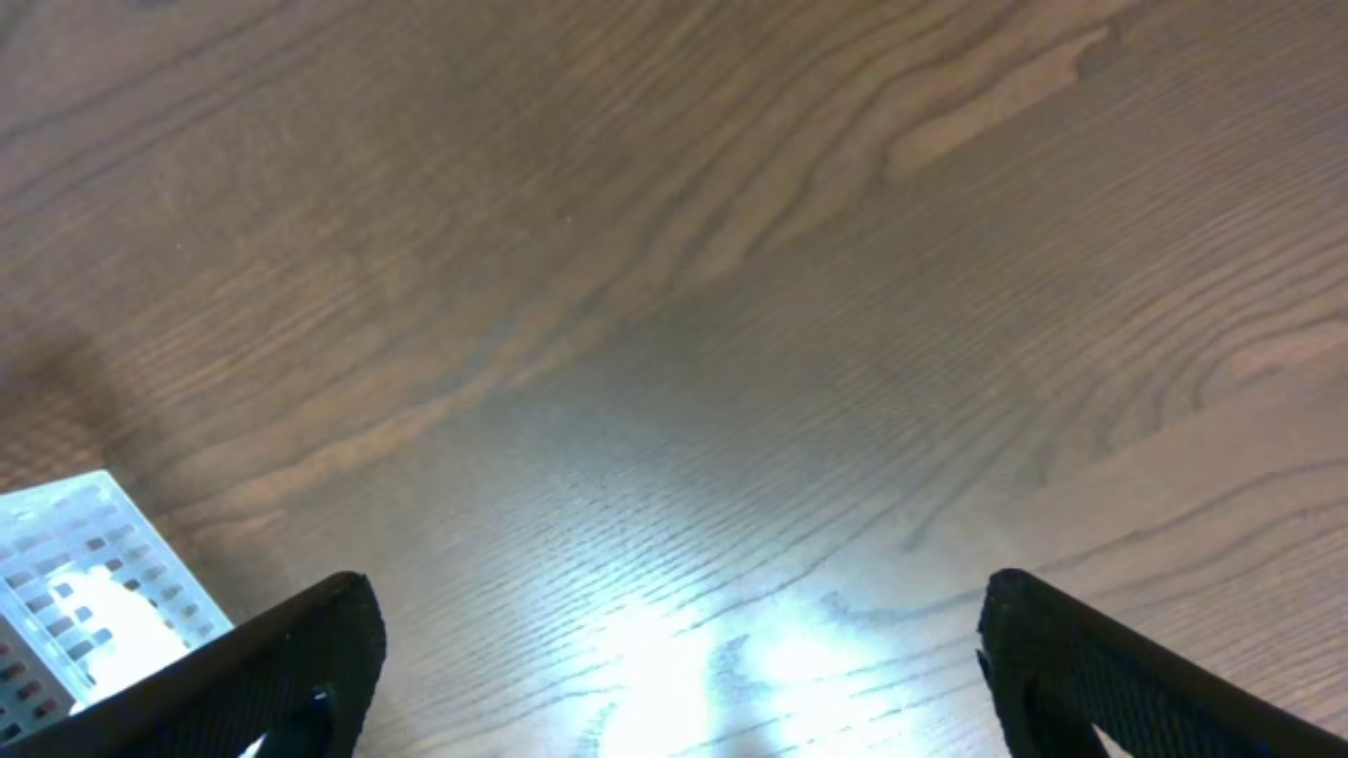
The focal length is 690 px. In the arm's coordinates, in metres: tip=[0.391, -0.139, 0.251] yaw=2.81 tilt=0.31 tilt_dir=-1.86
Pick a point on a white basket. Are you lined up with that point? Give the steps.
White basket: pixel (110, 611)
Where the gripper would land: (677, 382)
Offset right in the image ~ -0.270 m
Offset up in the image ~ -0.108 m
Image right, in the arm's axes = (cos(yaw), sin(yaw)) = (cos(2.81), sin(2.81)) = (-0.946, 0.326)
Image up, in the arm's axes = (-sin(yaw), cos(yaw)) = (-0.326, -0.946)
Move = offset right * image right + offset up * image up = -0.270 * (-0.946, 0.326) + (-0.108) * (-0.326, -0.946) = (0.291, 0.014) m
Target = tip + move = (0.391, -0.139) + (0.291, 0.014) = (0.682, -0.125) m
Distance to move = sqrt(0.291**2 + 0.014**2) = 0.291 m
Lined up (within 0.02 m)? 0.291 >= 0.02, so no
